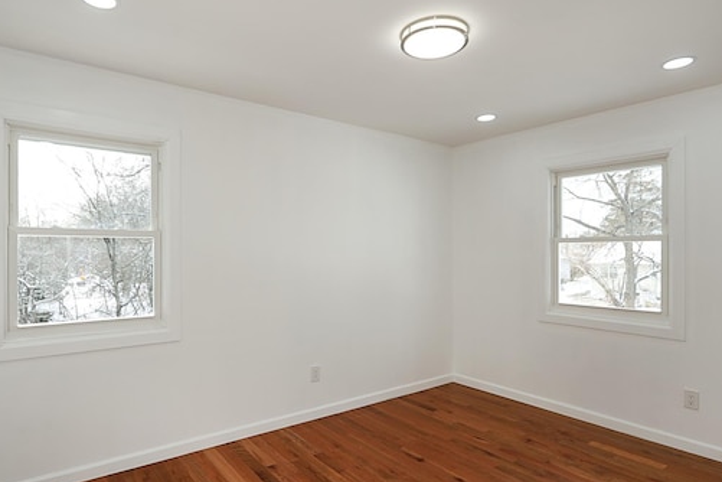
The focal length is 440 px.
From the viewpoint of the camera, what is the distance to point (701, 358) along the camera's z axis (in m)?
3.16

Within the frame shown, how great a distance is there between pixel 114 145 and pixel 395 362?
3.01 m

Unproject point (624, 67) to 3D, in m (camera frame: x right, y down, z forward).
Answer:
(1.58, -1.04, 2.83)

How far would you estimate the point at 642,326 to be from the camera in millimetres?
3421

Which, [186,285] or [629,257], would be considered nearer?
[186,285]

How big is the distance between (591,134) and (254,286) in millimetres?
2980

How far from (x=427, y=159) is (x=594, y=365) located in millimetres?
2398

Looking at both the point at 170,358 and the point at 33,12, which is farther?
the point at 170,358

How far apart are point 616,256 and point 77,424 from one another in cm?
409

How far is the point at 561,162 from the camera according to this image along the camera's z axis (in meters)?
3.93

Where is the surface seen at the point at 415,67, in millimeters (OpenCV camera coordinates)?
(322, -1046, 2739)

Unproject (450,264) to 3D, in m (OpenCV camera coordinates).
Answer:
(0.95, 0.27, 4.77)

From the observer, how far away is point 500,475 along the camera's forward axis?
2715mm

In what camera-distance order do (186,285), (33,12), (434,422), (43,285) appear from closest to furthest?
(33,12) → (43,285) → (186,285) → (434,422)

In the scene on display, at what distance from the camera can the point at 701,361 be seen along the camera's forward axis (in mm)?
3156

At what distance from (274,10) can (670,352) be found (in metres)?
3.46

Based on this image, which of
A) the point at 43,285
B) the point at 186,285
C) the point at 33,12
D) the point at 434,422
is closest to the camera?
the point at 33,12

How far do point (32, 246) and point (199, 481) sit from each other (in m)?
1.72

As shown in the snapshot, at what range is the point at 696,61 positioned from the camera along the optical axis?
278 centimetres

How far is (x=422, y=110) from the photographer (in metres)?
3.56

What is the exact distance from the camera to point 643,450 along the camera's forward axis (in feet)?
10.3

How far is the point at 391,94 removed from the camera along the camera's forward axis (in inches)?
126

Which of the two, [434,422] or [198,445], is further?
[434,422]
